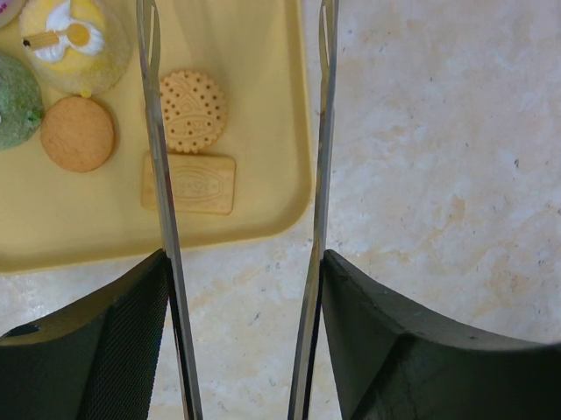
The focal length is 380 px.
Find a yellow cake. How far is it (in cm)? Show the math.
Location: (79, 61)
Edge pixels: (24, 48), (131, 48)
Span in the image = 131 - 24 = 107 px
Physical span: about 5.9 cm
Distance = focal length * physical span / span in the image = 380 * 5.9 / 107 = 21.0 cm
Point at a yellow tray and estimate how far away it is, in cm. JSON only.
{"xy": [30, 216], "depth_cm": 22.9}
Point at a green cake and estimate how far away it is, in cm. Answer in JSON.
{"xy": [2, 109], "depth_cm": 19.2}
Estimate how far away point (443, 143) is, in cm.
26.6
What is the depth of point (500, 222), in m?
0.283
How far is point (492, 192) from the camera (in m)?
0.278
